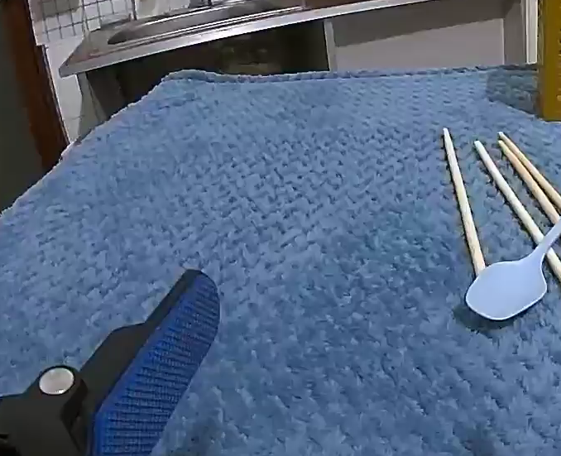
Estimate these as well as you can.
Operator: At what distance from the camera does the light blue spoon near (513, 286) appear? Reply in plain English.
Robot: Looking through the camera, the light blue spoon near (513, 286) is about 22.8 centimeters away.
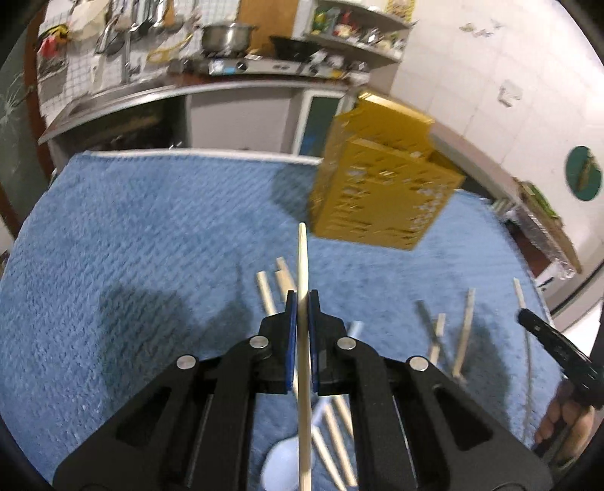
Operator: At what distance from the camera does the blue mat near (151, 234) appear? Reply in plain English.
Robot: Looking through the camera, the blue mat near (151, 234) is about 22.4 centimeters away.
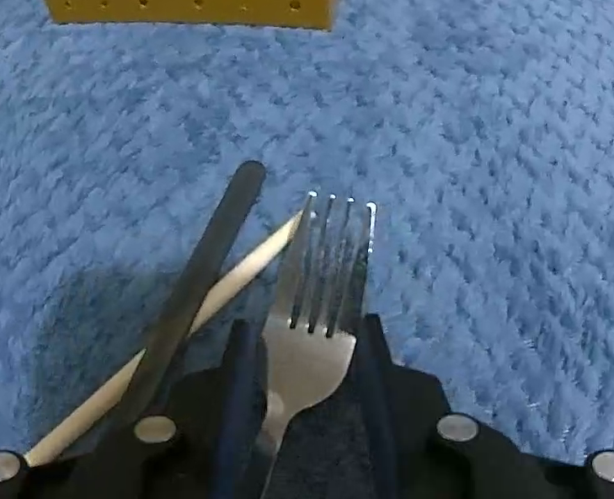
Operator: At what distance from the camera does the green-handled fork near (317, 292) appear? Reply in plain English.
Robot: Looking through the camera, the green-handled fork near (317, 292) is about 13.3 centimeters away.
